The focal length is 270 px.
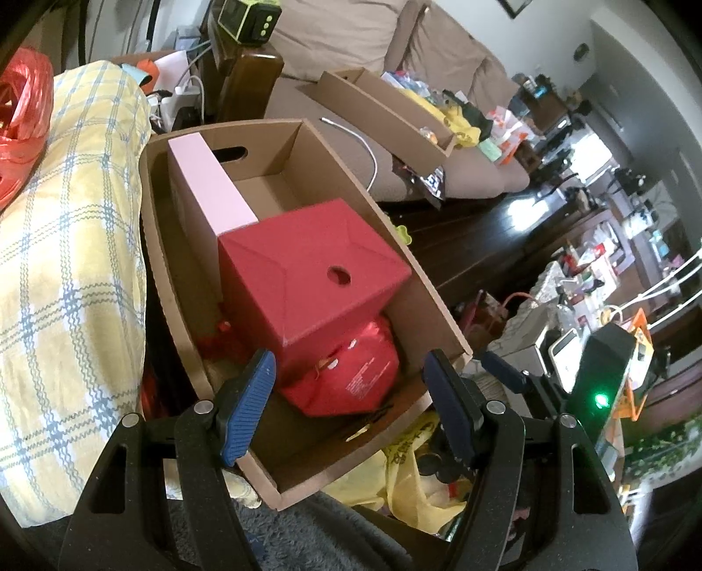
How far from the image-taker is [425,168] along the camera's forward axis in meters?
0.609

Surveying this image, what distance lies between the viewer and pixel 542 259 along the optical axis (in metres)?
1.451

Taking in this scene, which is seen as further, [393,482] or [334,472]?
[393,482]

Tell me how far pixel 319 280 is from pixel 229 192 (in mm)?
122

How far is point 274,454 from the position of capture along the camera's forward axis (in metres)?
0.235

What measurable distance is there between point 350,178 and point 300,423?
29.1 centimetres

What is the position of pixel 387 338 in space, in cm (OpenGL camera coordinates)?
(4.2, -6.2, -29.9)

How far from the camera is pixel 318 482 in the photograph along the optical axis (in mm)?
150

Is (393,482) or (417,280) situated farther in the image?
(393,482)

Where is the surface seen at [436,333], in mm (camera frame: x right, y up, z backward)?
(96, -55, -284)

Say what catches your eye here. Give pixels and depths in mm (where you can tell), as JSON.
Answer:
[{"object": "pink box", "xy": [210, 185], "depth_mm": 220}, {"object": "red packet", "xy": [351, 374], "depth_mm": 268}, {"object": "cardboard box", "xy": [438, 302]}]

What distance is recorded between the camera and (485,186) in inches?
39.38

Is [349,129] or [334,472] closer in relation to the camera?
[334,472]

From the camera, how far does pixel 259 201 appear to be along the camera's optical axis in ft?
1.202

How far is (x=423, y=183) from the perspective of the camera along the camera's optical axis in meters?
0.670

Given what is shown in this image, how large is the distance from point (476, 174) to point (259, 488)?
1.113 meters

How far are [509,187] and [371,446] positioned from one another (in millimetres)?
1510

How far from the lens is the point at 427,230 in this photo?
1.253 metres
